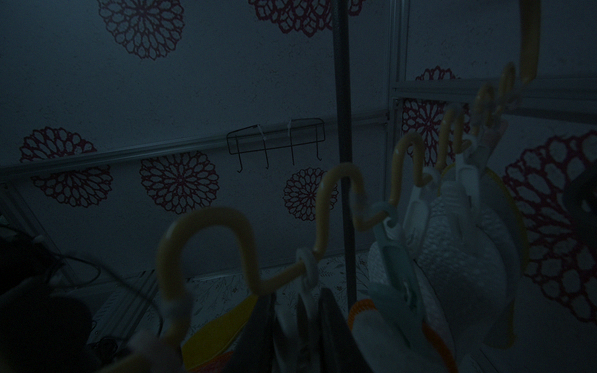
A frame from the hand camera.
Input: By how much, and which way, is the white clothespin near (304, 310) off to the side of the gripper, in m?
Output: Roughly 0.003 meters right.
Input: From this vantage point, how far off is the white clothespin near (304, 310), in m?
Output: The white clothespin near (304, 310) sits about 0.083 meters away.
